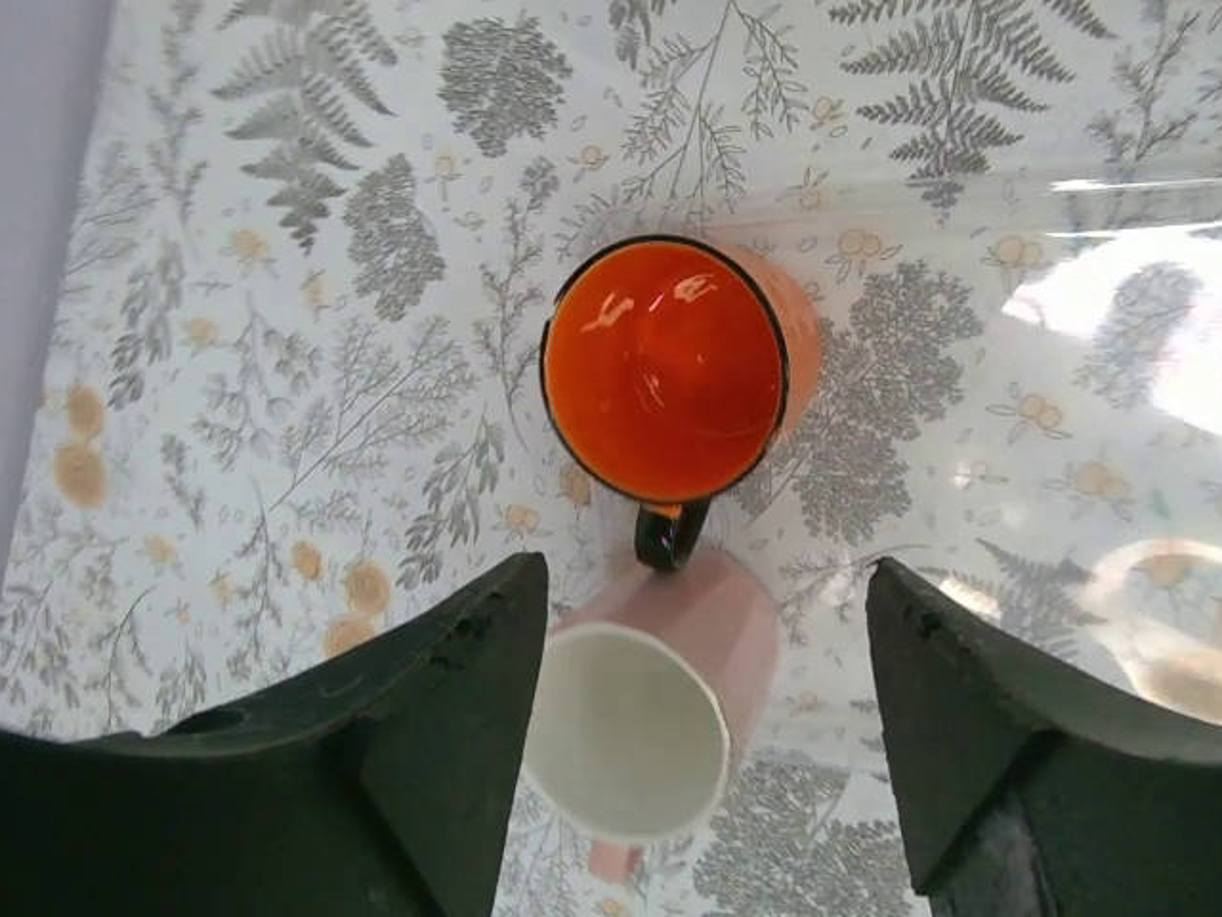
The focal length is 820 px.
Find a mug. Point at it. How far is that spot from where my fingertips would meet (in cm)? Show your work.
Where the fingertips would meet: at (702, 571), depth ≈ 14.9 cm
Mug: at (657, 654), depth ≈ 26.6 cm
Ahead = object depth − fingertip depth = 26.6 − 14.9 = 11.7 cm
Right of the fingertips ≈ -1.6 cm
Down from the fingertips ≈ 4.2 cm
Straight-line distance = √(ahead² + right² + down²) = √(11.7² + (-1.6)² + 4.2²) = 12.5 cm
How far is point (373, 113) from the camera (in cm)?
37.4
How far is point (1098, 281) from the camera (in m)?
0.31
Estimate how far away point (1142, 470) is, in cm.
31.7
